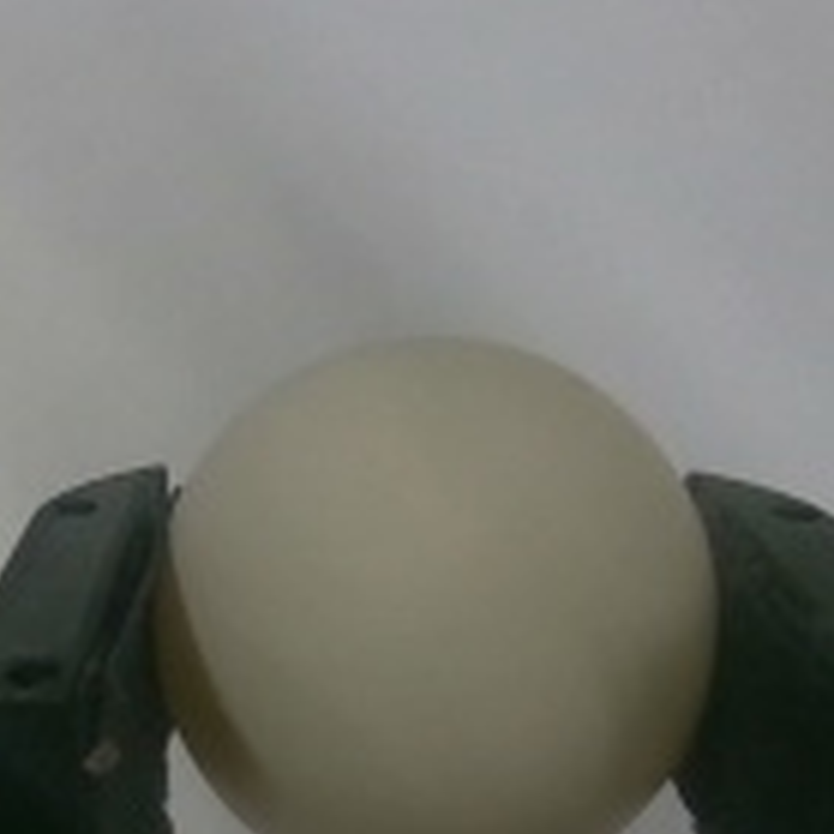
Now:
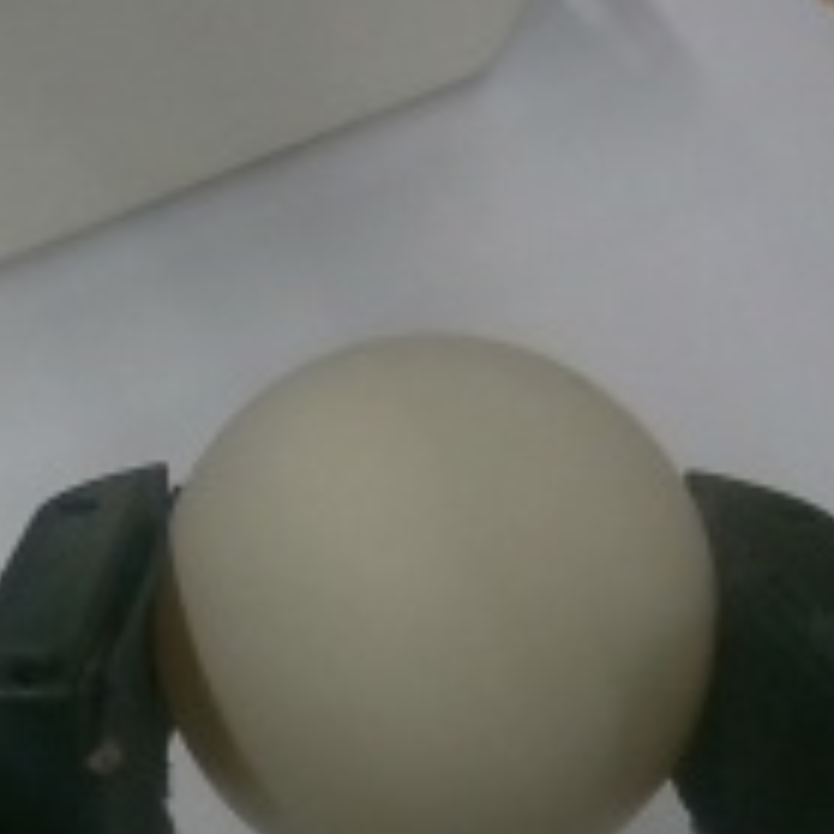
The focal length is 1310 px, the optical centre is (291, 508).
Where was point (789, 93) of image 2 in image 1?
out of view
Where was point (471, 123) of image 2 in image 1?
out of view
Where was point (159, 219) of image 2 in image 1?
out of view
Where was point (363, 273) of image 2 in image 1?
out of view
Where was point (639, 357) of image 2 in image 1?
out of view
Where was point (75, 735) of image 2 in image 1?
on the gripper
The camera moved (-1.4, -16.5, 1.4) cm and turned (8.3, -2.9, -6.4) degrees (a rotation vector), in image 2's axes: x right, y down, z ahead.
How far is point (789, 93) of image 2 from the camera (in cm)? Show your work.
Match in image 1: out of view, so can't triangulate
Depth by eye ≈ 36.1 cm
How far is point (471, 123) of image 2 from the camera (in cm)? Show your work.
Match in image 1: out of view, so can't triangulate
Depth by eye ≈ 34.2 cm
